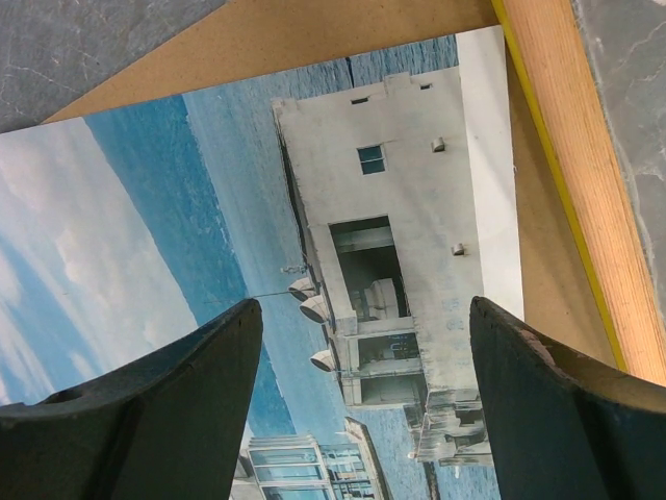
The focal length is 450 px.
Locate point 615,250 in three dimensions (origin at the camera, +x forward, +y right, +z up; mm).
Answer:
(157, 104, 0)

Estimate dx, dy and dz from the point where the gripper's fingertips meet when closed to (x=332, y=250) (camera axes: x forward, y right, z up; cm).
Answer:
(3.0, -1.0, 1.9)

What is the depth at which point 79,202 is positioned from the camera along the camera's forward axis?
0.190m

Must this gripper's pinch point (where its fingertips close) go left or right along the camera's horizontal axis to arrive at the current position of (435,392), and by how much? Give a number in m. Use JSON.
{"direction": "right", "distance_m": 0.036}

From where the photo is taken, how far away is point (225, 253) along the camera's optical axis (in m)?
0.188

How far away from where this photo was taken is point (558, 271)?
165 mm

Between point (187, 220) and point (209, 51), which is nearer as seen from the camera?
point (209, 51)

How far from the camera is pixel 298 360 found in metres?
0.203

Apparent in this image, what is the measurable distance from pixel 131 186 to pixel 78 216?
1.15 inches

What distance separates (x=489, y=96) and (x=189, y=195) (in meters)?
0.117

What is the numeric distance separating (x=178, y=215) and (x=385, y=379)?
112mm

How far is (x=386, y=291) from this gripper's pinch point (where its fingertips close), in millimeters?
35

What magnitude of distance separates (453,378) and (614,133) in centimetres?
11.5

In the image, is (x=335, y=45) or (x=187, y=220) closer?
(x=335, y=45)

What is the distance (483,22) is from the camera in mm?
138

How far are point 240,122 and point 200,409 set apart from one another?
0.346ft

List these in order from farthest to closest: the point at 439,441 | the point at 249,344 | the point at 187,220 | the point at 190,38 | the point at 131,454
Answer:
the point at 439,441, the point at 187,220, the point at 190,38, the point at 249,344, the point at 131,454

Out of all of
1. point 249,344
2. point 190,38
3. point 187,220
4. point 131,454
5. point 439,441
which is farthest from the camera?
point 439,441

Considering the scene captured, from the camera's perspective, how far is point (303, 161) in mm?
167

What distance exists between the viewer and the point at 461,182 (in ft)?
0.521

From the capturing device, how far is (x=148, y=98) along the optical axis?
167 mm

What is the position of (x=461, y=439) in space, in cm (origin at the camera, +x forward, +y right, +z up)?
(20.4, 6.0, -8.8)

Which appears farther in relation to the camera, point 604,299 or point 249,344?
point 604,299

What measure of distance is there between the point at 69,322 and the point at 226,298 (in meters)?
0.080

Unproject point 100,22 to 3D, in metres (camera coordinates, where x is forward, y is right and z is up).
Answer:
(0.160, -0.079, 0.078)

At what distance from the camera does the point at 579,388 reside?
0.071 meters

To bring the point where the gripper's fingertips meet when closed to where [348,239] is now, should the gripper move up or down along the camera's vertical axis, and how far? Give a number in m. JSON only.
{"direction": "up", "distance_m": 0.023}
